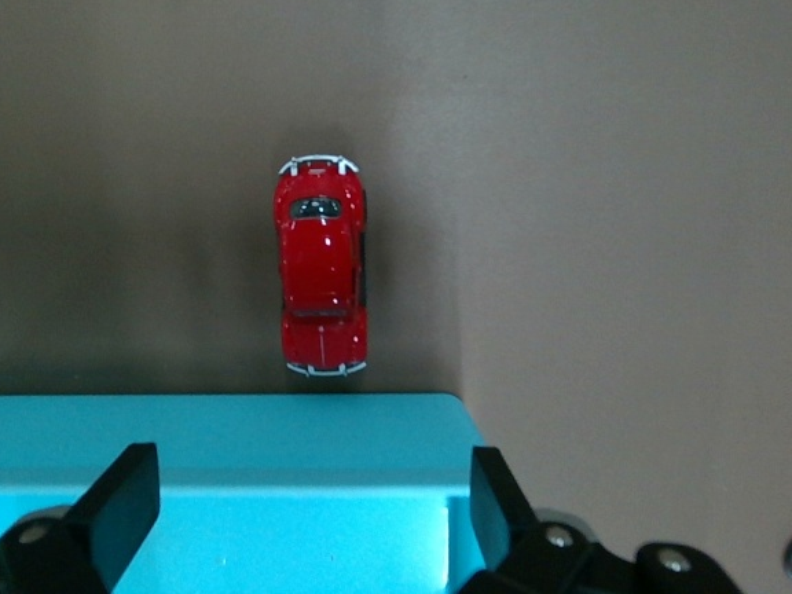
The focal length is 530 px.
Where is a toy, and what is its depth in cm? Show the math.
Location: (319, 202)
Edges: (320, 154), (320, 374)
Apparent span = 374 - 154 = 220 px
Actual span ≈ 11.3 cm
Distance = focal length × actual span / apparent span = 530 × 11.3 / 220 = 27.2 cm
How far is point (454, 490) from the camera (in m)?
0.20
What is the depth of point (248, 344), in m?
0.30
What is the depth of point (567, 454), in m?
0.31
